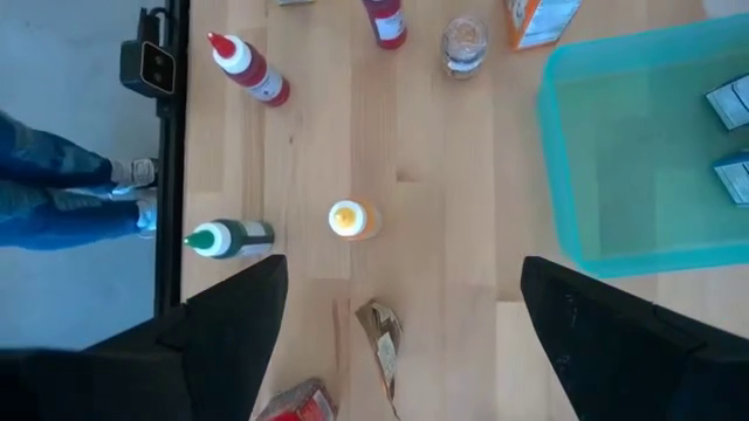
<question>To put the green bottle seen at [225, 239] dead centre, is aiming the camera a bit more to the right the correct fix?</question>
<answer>No</answer>
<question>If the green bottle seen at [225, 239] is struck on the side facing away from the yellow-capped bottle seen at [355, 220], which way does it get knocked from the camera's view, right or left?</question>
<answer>Right</answer>
